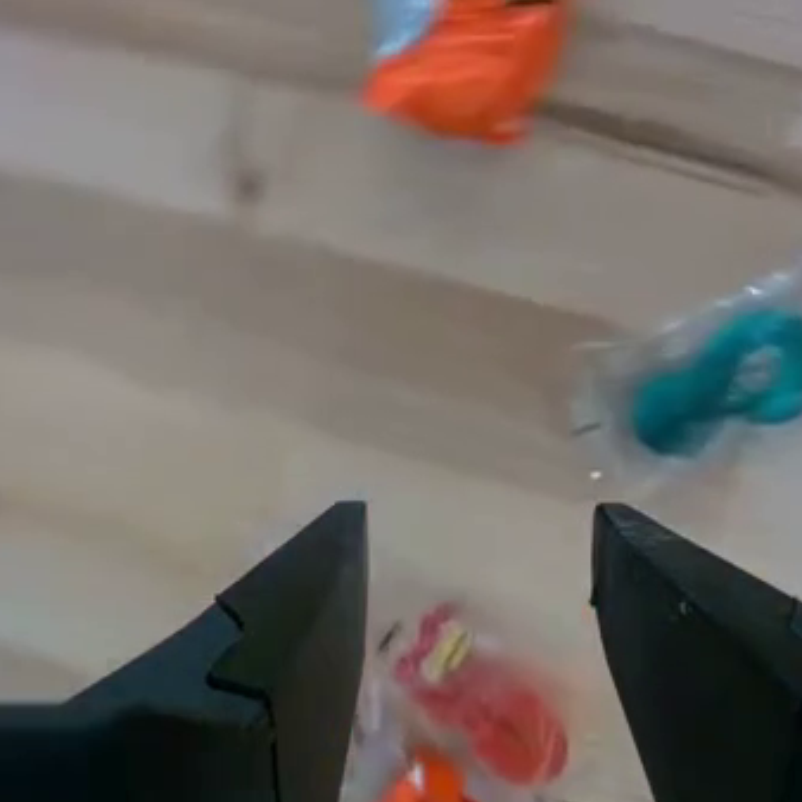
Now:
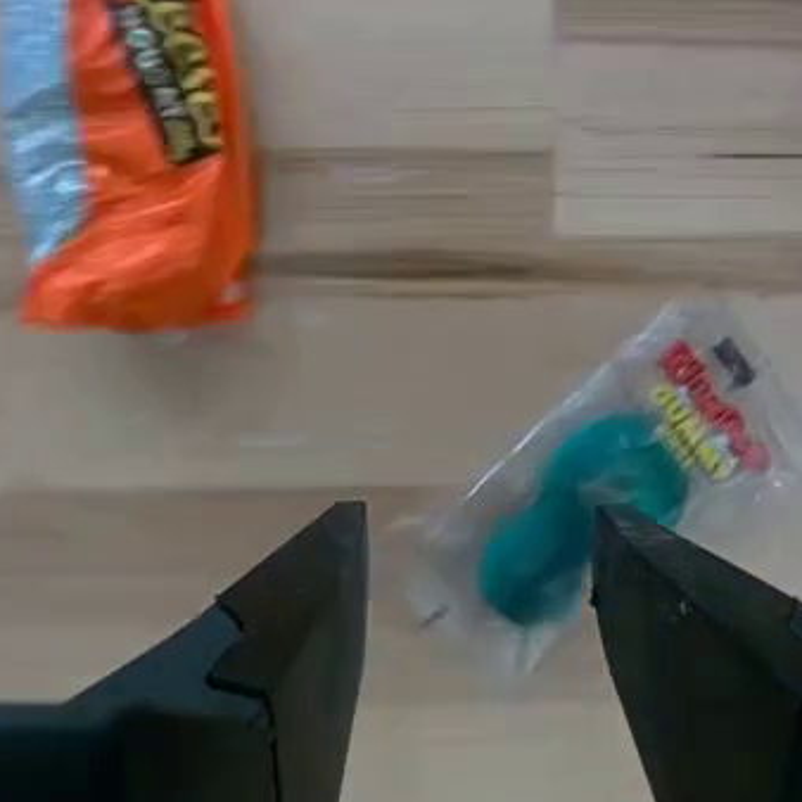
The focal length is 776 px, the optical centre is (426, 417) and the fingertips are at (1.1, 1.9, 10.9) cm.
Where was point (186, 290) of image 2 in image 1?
[484, 112]
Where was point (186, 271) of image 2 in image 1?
[490, 97]
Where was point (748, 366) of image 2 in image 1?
out of view
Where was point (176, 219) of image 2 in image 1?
[498, 51]
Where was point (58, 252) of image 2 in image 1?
[399, 54]
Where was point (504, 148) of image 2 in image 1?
[776, 60]
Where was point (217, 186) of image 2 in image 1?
[539, 32]
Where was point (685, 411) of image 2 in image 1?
out of view
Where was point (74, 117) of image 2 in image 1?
out of view
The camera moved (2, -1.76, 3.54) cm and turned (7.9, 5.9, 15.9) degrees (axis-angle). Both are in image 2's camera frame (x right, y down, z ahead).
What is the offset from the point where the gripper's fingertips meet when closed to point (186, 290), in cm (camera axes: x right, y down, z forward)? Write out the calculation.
Same point in image 1: (484, 112)
Lens distortion: small
Corrected for the turn = (484, 112) rotated by (-7.9, -5.9, -15.9) degrees = (336, 235)
Disparity in x = 336 - 186 = 150 px
Pixels from centre = 336 - 426 = -90 px
Depth = (focal length * move right - pixels from centre * move ahead) / disparity = (776 * 2 - (-90) * 3.54) / 150 = (1552 - (-318.6)) / 150 = 1870.6 / 150 = 12.5 cm
Right of the camera = (x - centre x) * depth / focal length = (186 - 426) * 12.5 / 776 = -3.9 cm
Down from the camera = (y - centre y) * depth / focal length = (290 - 417) * 12.5 / 776 = -2.0 cm
Offset = (right, down, depth) - fingertips = (-3.9, -2.0, 12.5) - (1.1, 1.9, 10.9) = (-5.0, -3.9, 1.6) cm
Is that point where the fingertips would close? no
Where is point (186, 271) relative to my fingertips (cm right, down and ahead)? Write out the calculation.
Same point in image 1: (490, 97)
Lens distortion: small
Corrected for the turn = (490, 97) rotated by (-7.9, -5.9, -15.9) degrees = (338, 220)
Disparity in x = 338 - 186 = 152 px
Pixels from centre = 338 - 426 = -88 px
Depth = (focal length * move right - pixels from centre * move ahead) / disparity = (776 * 2 - (-88) * 3.54) / 152 = (1552 - (-311.52)) / 152 = 1863.52 / 152 = 12.3 cm
Right of the camera = (x - centre x) * depth / focal length = (186 - 426) * 12.3 / 776 = -3.8 cm
Down from the camera = (y - centre y) * depth / focal length = (271 - 417) * 12.3 / 776 = -2.3 cm
Offset = (right, down, depth) - fingertips = (-3.8, -2.3, 12.3) - (1.1, 1.9, 10.9) = (-4.9, -4.2, 1.4) cm
Is that point where the fingertips would close? no
